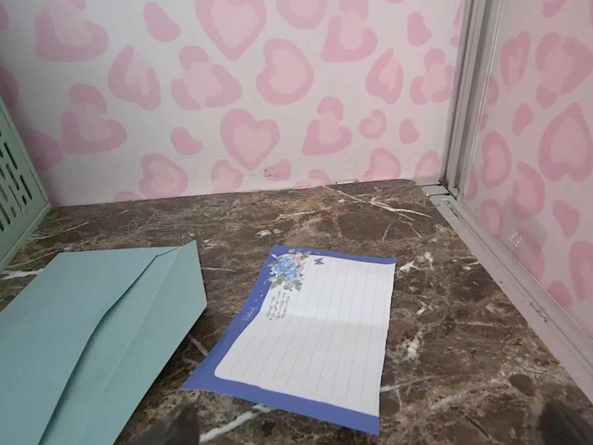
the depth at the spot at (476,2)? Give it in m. ~0.407 m.
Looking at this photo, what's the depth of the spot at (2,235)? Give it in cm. ~38.5 cm.
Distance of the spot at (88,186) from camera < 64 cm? Yep.
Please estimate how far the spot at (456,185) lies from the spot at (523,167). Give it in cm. ~14.0 cm.
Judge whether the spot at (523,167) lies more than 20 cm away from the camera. Yep.
